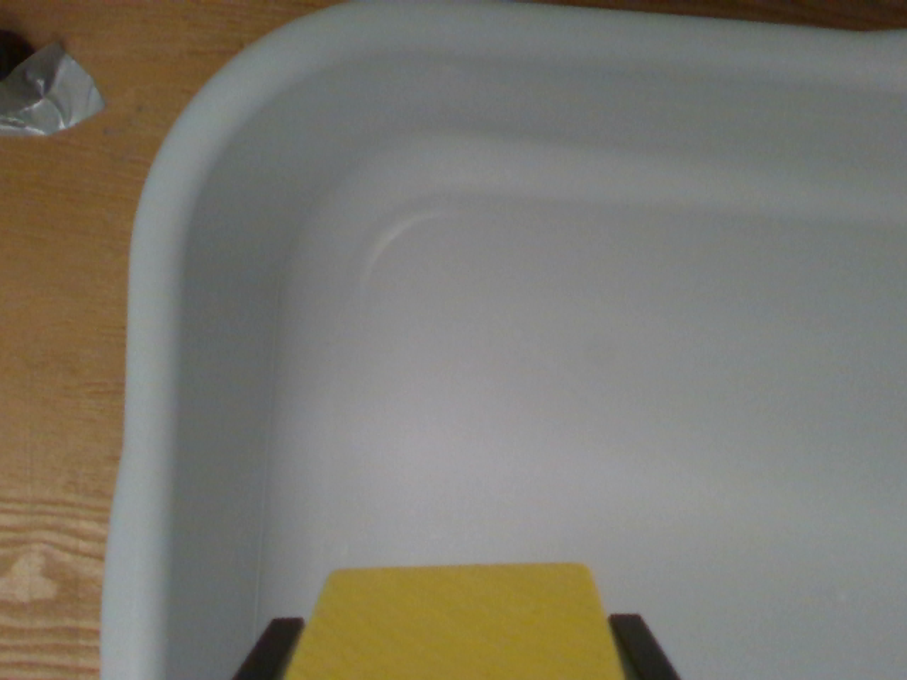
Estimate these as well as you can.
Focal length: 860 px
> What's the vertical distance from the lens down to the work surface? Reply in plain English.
The camera is at 15.6 inches.
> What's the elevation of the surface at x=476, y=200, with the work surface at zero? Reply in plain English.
It's 0.0 inches up.
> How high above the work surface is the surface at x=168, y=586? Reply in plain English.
Its height is 4.6 inches.
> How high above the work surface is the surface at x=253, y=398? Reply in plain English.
It's 1.5 inches up.
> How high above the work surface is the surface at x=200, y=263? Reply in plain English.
Its height is 3.9 inches.
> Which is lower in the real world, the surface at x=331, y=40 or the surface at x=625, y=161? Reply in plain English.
It's the surface at x=625, y=161.
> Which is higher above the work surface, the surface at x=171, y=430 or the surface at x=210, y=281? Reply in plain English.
It's the surface at x=171, y=430.
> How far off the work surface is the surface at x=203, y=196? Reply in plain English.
Its height is 4.3 inches.
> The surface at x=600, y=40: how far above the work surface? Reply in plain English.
It's 4.4 inches up.
